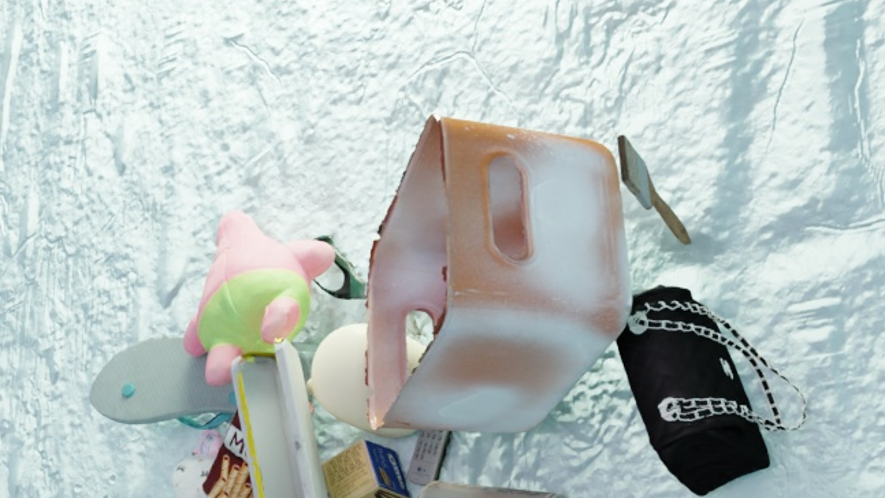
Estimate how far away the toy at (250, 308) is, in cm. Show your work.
Edges: (268, 235), (212, 385)
Real span ≈ 16.5 cm
Span in the image = √((268 − 212)² + (385 − 235)²) = 160 px
Focal length ≈ 1260 px
Depth = focal length × real span ÷ span in the image = 1260 × 16.5 ÷ 160 = 129.9 cm
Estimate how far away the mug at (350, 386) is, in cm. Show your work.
Edges: (310, 367), (416, 366)
Real span ≈ 10.1 cm
Span in the image = √((416 − 310)² + (367 − 366)²) = 106 px
Depth = focal length × real span ÷ span in the image = 1260 × 10.1 ÷ 106 = 120.1 cm
